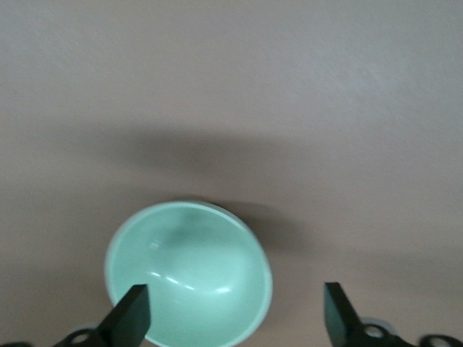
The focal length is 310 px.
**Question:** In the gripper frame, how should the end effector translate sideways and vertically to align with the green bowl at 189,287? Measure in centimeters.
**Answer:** 5.4 cm to the left; 6.2 cm down

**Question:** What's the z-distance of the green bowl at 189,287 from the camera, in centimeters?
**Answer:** 29.7 cm

